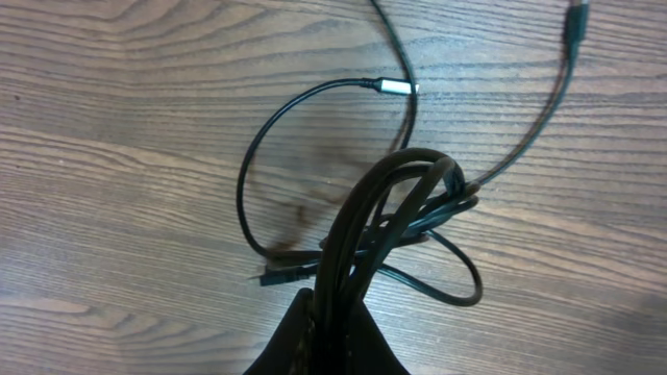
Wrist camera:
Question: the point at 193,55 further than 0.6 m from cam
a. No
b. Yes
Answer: a.

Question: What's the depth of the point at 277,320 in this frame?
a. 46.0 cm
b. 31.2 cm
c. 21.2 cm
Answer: b.

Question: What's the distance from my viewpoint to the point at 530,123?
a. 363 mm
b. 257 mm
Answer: b.

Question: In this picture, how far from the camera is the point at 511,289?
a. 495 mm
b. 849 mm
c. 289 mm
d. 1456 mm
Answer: c.

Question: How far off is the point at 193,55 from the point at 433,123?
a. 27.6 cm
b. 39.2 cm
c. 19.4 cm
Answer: c.

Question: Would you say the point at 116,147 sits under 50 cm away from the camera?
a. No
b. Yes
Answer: b.

